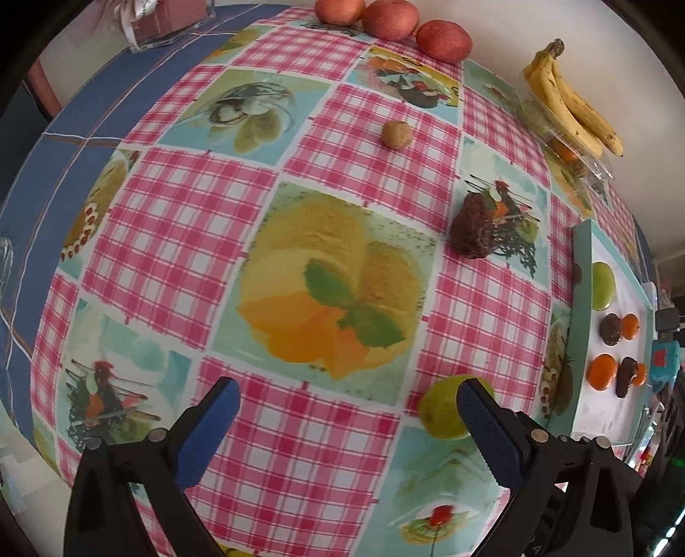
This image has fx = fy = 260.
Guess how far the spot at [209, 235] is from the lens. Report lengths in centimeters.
Roughly 14.4 cm.
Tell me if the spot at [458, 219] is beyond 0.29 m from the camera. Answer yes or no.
no
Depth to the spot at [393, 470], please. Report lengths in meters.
Estimated at 0.141 m.
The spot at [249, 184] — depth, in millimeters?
154 mm.
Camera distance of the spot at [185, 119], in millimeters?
I'd say 152 mm.
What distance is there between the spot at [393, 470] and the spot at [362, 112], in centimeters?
My estimate is 27.0 cm.
